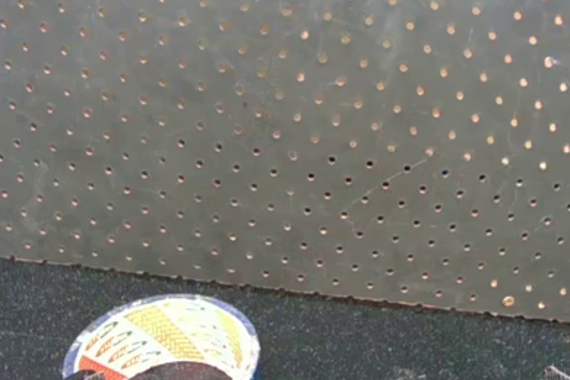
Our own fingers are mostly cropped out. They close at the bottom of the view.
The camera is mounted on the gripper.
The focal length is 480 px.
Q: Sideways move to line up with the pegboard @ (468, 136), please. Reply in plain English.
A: To line the gripper up with the pegboard, it needs to move 3.6 inches to the right.
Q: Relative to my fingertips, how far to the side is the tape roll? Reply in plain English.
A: Measured sideways from the fingers, the position of the tape roll is 3.7 inches to the left.
